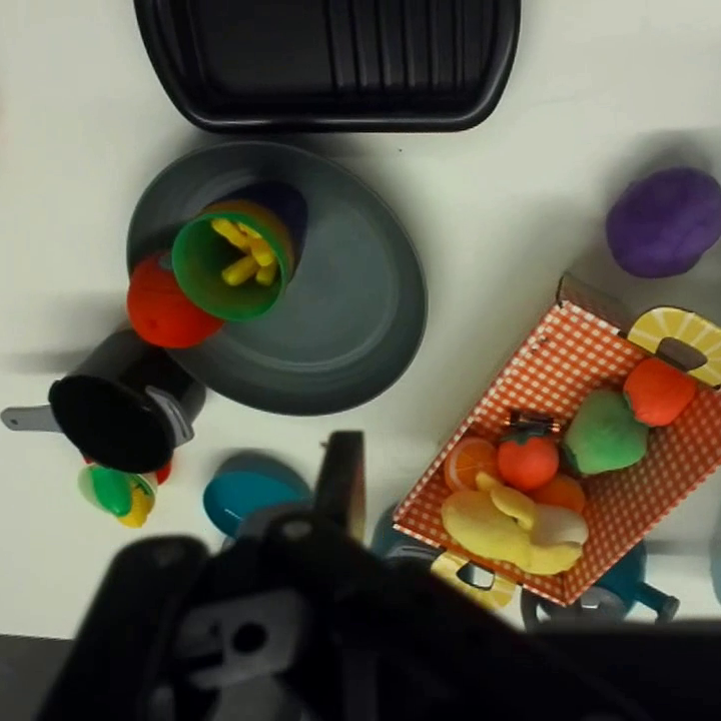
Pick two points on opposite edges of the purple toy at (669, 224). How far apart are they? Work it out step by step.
Real size ≈ 6.8 cm
Opposite edges: (628, 187), (701, 254)
Size in the image = √((701 - 628)² + (254 - 187)²) = 99 px
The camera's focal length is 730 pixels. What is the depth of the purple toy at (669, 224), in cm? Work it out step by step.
Depth = focal length · real size / size in the image = 730 · 6.8 / 99 = 50.1 cm
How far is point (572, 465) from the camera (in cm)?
64.2
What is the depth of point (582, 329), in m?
0.597
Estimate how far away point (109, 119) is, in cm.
58.0
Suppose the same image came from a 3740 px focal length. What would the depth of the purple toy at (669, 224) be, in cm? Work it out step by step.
Depth = focal length · real size / size in the image = 3740 · 6.8 / 99 = 256.9 cm
